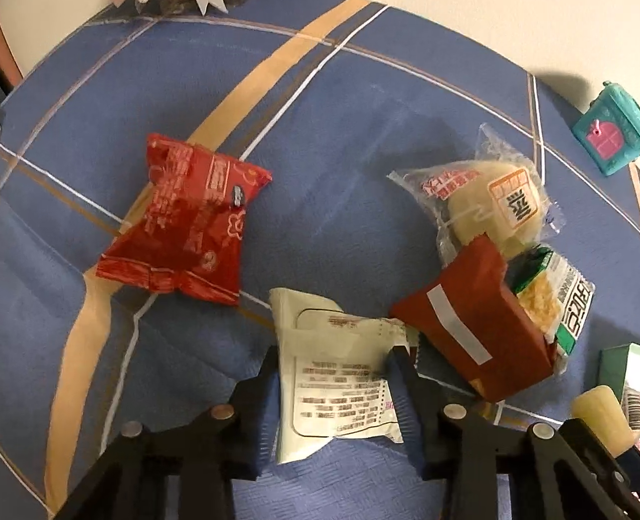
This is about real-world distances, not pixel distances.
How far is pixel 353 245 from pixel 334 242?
0.033 feet

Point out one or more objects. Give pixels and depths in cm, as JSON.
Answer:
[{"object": "cream snack packet", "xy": [336, 383], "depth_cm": 10.7}, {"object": "dark red block", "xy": [476, 328], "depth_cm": 11.9}, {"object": "red packet", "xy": [182, 223], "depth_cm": 12.2}]

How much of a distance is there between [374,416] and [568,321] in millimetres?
127

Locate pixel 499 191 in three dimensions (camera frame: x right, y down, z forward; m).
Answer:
(0.087, -0.034, 0.128)

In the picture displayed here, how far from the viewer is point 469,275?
0.12 metres

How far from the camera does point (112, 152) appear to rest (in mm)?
174

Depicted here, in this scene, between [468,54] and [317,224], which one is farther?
[468,54]

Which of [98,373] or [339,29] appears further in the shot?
[339,29]

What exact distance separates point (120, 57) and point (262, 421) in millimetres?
355

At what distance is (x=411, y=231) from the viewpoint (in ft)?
0.56

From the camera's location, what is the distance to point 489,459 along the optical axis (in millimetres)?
51

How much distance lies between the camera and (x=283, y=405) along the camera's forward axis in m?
0.10

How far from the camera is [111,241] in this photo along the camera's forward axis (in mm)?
151

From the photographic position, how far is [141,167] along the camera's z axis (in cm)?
17.0

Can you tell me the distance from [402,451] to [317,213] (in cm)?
13.5

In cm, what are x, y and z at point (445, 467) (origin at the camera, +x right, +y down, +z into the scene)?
(3.0, 5.0, 5.7)

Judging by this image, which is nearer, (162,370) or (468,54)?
(162,370)

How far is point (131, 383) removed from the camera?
0.416 feet
